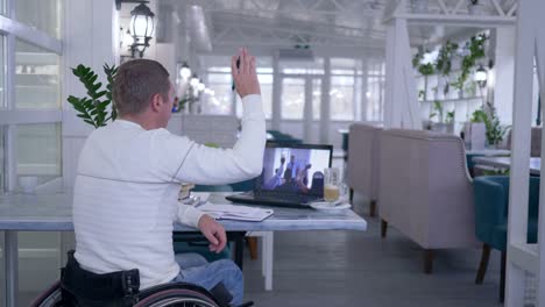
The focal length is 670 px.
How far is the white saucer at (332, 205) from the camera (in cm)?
269.7
